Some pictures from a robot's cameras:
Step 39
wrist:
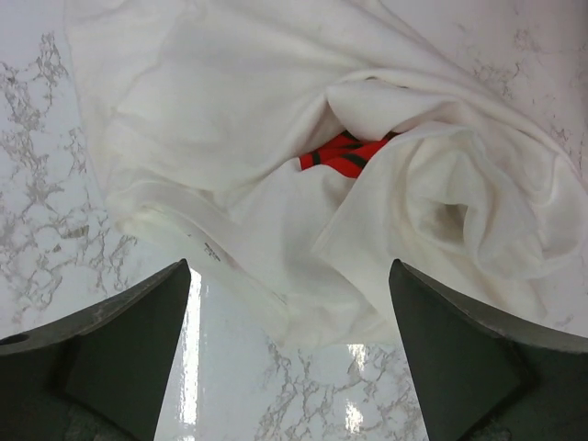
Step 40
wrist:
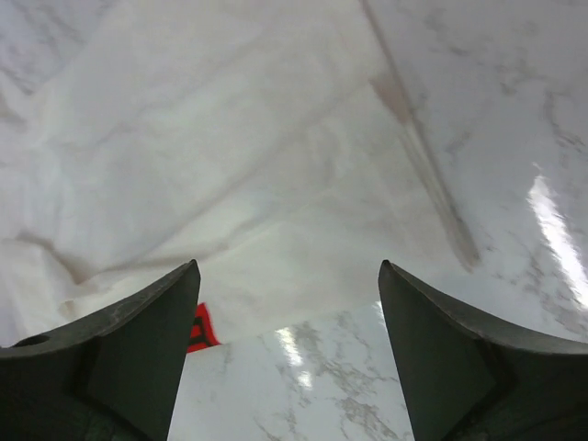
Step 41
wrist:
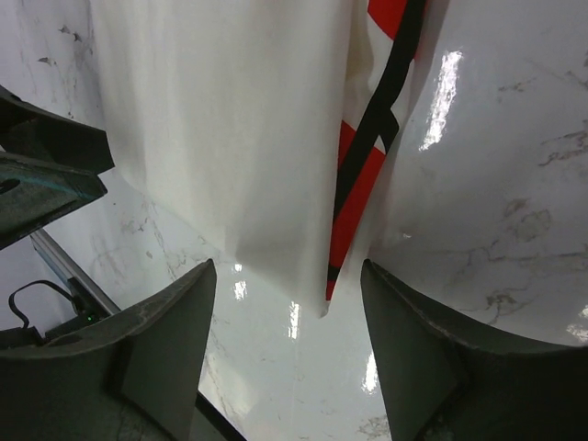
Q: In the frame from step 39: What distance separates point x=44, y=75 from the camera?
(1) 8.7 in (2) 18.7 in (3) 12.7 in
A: 3
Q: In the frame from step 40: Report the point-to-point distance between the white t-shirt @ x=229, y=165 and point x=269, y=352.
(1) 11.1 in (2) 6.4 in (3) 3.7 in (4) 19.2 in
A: 2
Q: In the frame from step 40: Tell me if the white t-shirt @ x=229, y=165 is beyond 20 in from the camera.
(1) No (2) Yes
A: 1
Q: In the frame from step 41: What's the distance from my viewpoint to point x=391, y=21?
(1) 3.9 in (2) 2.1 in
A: 1
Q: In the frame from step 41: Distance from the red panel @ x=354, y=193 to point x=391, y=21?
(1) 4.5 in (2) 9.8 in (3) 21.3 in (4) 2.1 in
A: 4
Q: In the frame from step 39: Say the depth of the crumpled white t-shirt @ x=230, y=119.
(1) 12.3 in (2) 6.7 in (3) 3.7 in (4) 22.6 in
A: 1
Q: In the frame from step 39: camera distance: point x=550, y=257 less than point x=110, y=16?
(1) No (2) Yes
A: 2
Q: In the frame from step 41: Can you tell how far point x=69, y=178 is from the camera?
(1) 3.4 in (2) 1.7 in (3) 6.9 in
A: 3
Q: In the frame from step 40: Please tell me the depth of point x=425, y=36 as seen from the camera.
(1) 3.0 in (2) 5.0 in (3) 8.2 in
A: 3
